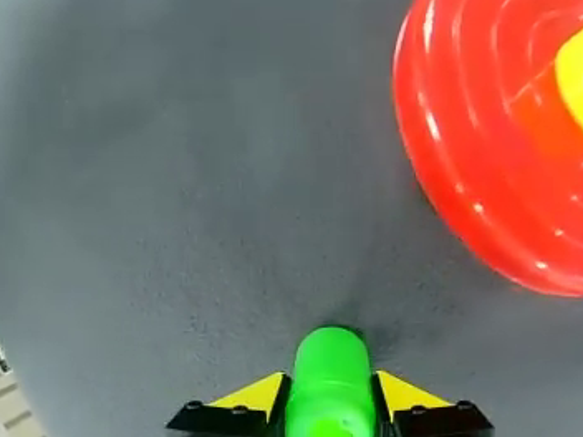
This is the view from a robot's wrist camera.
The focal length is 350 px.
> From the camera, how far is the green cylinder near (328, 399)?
Its depth is about 76mm.
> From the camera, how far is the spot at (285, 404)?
Its depth is about 88mm.
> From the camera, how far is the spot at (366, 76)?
Its depth is about 133mm.
